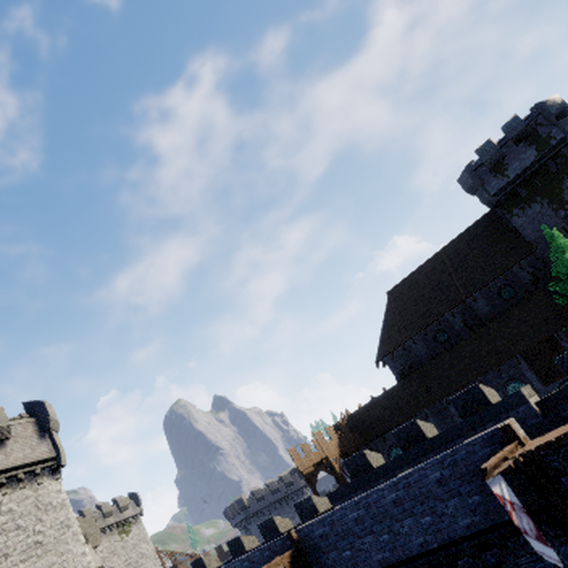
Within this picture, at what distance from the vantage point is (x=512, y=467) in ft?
46.0

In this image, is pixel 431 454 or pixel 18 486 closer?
pixel 431 454

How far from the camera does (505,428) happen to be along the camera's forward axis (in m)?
16.7

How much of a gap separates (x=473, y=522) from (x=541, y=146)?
3338 cm

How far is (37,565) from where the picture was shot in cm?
2211

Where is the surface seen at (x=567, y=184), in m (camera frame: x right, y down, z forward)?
(19.86, -6.59, 42.59)

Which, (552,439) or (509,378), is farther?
(509,378)

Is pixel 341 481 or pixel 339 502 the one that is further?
pixel 341 481

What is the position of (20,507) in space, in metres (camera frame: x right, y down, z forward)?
(-13.51, 11.42, 23.39)

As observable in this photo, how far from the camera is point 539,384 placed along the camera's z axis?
129 feet

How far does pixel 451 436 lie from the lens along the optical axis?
21.4 m

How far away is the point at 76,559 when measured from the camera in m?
23.6

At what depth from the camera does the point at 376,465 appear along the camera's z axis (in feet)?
79.1

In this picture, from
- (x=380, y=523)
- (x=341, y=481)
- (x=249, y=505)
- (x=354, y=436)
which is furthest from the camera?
(x=249, y=505)

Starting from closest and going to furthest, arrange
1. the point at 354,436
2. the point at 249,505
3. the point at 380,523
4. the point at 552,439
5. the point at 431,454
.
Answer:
1. the point at 552,439
2. the point at 380,523
3. the point at 431,454
4. the point at 354,436
5. the point at 249,505

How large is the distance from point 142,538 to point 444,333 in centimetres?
4429

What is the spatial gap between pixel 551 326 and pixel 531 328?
4.30 feet

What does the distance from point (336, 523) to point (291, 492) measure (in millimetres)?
58228

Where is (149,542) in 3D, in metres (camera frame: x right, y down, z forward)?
(-17.25, 33.40, 60.63)

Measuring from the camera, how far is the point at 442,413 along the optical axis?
43.4 meters

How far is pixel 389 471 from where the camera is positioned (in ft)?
74.6

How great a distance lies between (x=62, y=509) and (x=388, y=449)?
96.9ft

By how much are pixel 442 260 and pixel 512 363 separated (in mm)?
12049
